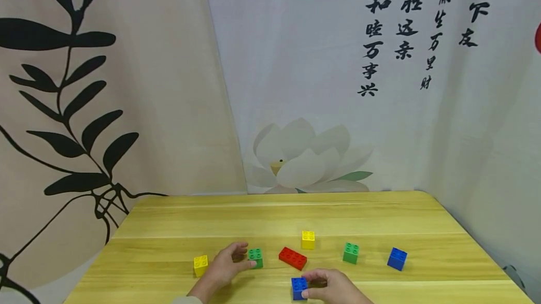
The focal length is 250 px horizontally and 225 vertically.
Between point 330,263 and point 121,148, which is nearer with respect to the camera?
point 330,263

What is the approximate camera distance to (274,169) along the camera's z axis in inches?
31.64

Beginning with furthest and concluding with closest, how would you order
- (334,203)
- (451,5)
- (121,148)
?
(334,203) > (121,148) > (451,5)

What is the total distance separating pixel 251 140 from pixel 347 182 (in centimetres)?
36.7

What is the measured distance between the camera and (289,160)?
0.789 meters

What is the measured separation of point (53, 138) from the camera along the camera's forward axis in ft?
1.715

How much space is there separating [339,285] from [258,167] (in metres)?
0.417

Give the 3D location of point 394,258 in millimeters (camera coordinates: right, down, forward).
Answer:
(284, 271, 594)

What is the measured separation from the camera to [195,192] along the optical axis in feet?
2.802

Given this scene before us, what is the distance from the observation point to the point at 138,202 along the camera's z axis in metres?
0.831

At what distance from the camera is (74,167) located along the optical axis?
563mm

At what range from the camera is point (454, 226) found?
2.399ft

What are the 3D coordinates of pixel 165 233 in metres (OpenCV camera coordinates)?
(-0.299, 0.256, 0.708)

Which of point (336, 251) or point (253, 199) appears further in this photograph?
point (253, 199)

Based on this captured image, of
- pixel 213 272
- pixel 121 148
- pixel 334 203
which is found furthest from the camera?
pixel 334 203

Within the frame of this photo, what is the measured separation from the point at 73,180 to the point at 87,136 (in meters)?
0.130

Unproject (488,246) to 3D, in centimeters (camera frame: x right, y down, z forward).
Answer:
(54.2, 26.0, 65.2)

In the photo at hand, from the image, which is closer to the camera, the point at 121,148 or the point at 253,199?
the point at 121,148

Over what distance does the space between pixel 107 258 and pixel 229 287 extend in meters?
0.336

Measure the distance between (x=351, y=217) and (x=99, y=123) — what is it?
0.769 m

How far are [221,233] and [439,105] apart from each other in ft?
2.355

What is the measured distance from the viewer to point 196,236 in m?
0.693

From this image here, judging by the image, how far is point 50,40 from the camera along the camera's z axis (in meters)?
0.511
